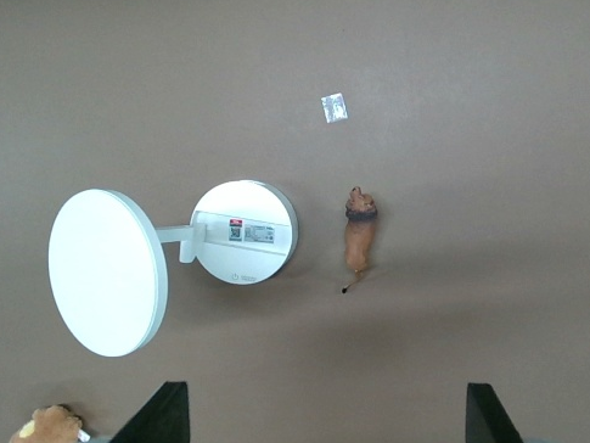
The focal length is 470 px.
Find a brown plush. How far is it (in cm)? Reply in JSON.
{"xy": [54, 429], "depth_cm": 58.3}
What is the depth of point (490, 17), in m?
0.52
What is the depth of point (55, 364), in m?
0.60
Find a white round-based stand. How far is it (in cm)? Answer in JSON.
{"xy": [107, 262], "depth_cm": 32.5}
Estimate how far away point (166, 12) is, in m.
0.55
